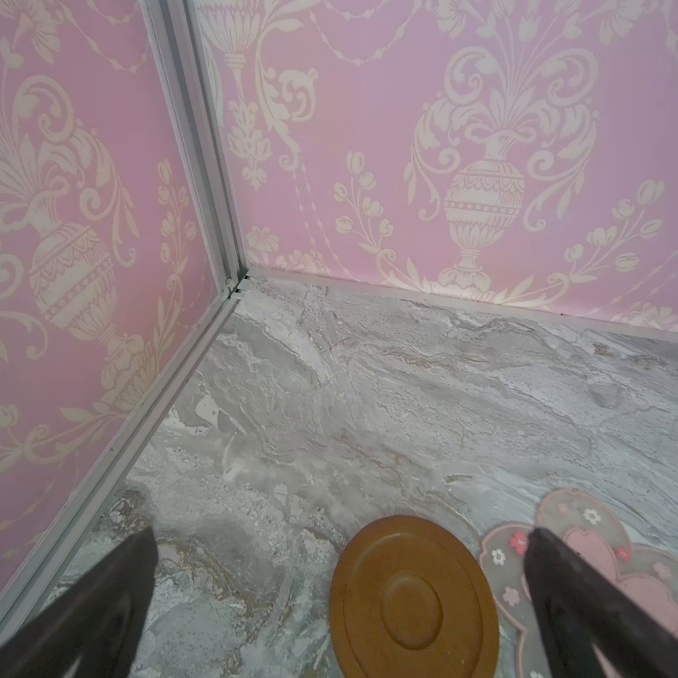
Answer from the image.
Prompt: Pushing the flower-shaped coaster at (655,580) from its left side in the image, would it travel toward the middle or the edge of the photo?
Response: The edge

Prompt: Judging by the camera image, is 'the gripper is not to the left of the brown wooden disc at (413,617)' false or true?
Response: False

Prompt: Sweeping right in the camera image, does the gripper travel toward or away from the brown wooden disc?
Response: Toward

